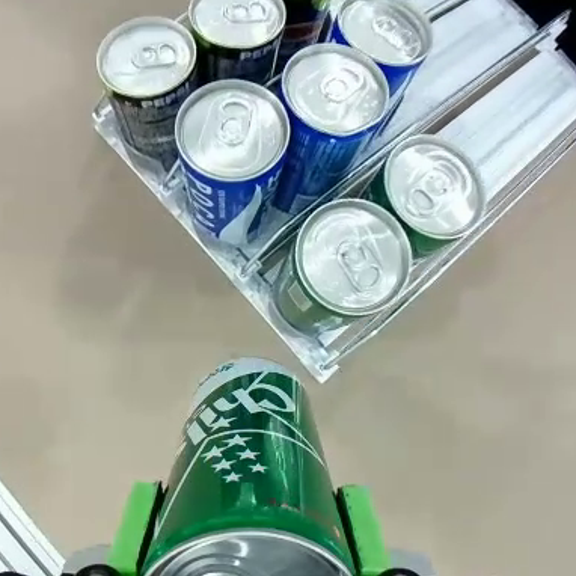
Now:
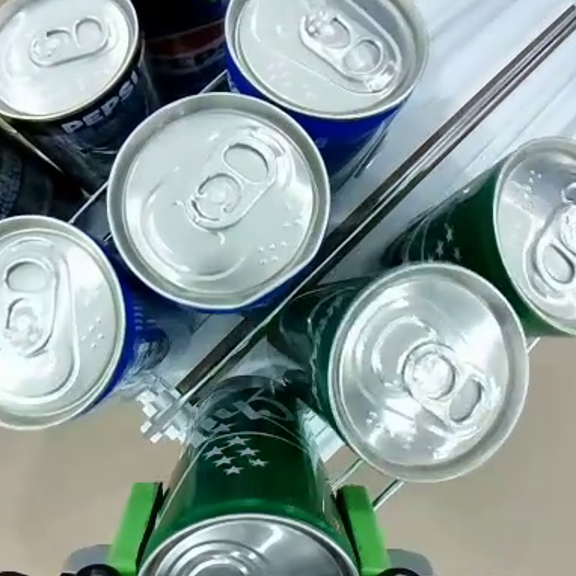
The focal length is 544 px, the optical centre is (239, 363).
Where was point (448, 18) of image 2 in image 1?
[448, 44]
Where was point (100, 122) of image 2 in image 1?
[259, 58]
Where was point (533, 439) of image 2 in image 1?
[500, 328]
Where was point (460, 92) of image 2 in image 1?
[449, 94]
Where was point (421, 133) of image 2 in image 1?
[422, 116]
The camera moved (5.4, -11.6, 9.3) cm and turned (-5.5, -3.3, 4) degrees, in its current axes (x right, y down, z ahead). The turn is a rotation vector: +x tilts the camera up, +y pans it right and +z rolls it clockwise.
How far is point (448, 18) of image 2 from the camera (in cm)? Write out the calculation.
Match in image 1: (448, 44)
Lens distortion: too large to triangulate
Estimated depth ≈ 24.3 cm
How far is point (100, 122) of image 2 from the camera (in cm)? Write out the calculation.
Match in image 1: (259, 58)
Lens distortion: too large to triangulate
Estimated depth ≈ 14.7 cm
